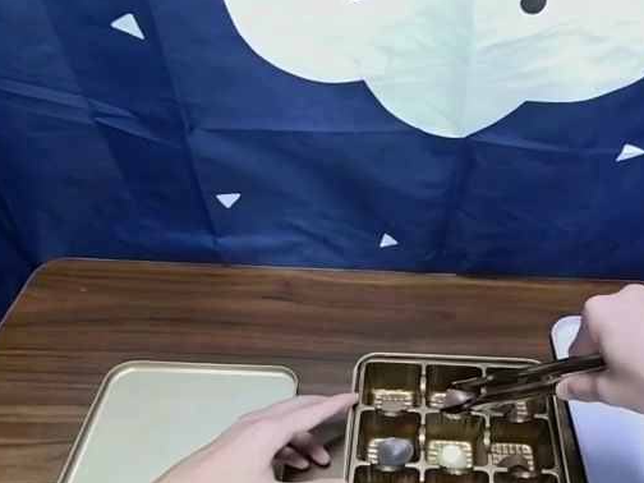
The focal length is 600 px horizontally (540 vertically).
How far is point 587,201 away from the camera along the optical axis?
0.583 metres

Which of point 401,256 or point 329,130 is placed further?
point 401,256

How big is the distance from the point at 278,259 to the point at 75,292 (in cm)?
22.5

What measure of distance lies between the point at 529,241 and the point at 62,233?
20.73 inches

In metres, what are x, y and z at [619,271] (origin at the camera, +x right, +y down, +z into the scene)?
(0.366, 0.038, 0.695)

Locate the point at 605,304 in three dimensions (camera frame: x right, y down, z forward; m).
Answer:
(0.181, 0.043, 0.359)

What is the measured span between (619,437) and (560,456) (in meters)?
0.098

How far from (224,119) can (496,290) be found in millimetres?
365

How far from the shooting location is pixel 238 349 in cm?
65.0

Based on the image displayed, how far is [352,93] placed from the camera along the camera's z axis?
0.541 m

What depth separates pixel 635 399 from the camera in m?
0.331

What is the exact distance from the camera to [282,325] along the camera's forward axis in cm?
66.9

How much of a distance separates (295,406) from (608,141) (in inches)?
14.89

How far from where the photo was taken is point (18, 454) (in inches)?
22.55

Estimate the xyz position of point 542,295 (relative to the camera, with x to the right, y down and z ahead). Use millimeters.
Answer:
(264, 71, 690)

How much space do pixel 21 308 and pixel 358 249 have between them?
37.4 centimetres

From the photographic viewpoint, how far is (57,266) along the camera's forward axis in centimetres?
75.0

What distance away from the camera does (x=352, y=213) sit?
0.658m

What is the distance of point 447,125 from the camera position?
0.544 m
